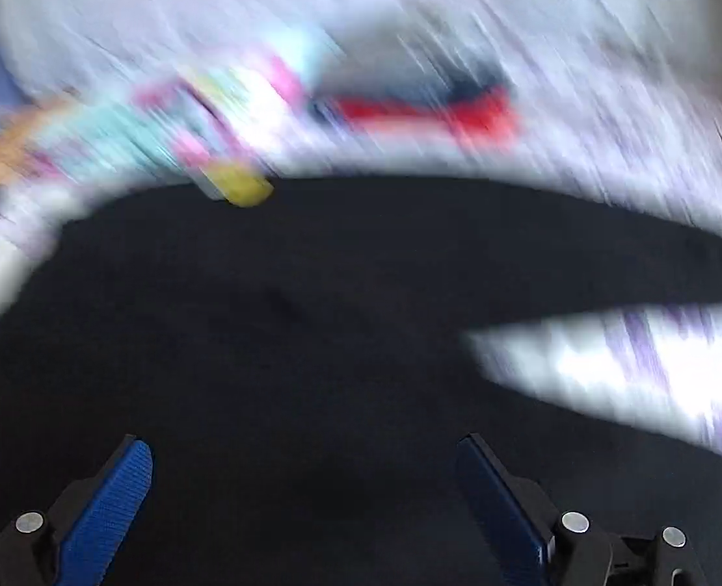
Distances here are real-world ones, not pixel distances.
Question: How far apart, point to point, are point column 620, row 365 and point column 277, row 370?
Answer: Roughly 186 millimeters

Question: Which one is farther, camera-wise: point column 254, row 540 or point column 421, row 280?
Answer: Point column 421, row 280

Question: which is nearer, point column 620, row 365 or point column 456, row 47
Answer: Point column 620, row 365

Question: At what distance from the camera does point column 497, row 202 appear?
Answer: Roughly 310 millimeters

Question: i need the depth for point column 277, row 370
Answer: Roughly 179 millimeters

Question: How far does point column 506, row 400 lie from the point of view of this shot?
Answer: Roughly 166 millimeters

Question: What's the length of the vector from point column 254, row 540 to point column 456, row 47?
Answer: Roughly 508 millimeters

